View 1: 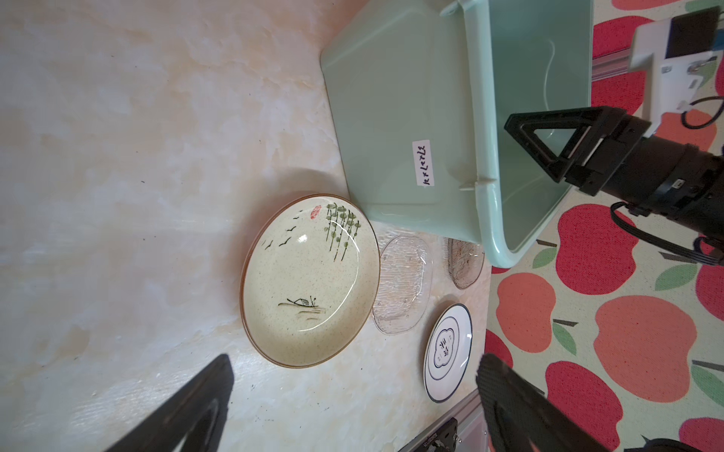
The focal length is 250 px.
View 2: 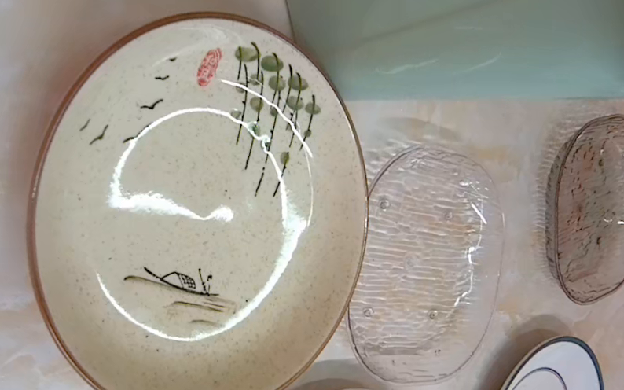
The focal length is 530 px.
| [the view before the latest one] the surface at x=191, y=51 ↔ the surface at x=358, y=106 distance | 0.154 metres |
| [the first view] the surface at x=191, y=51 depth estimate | 0.217 metres |
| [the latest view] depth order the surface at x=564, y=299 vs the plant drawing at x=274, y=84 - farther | the surface at x=564, y=299 |
